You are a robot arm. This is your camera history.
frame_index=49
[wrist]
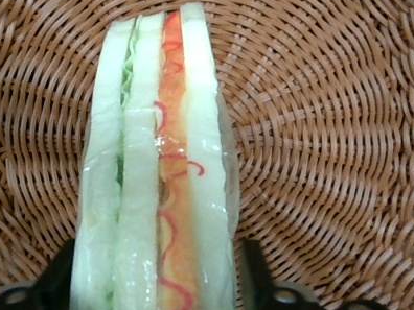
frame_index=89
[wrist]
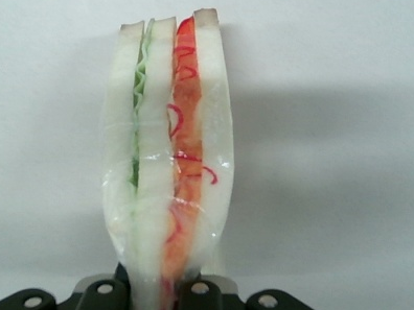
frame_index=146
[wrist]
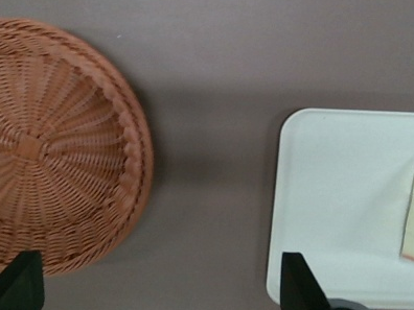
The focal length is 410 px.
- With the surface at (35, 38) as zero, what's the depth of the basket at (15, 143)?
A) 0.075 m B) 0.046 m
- A)
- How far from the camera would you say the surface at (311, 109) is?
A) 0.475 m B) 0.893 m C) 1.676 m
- A)
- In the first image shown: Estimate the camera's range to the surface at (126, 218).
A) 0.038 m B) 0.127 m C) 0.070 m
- B)
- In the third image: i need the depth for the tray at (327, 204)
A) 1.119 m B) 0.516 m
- B)
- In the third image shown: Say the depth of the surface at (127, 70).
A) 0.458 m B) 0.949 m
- A)
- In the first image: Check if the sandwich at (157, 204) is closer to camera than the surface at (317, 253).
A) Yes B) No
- A)
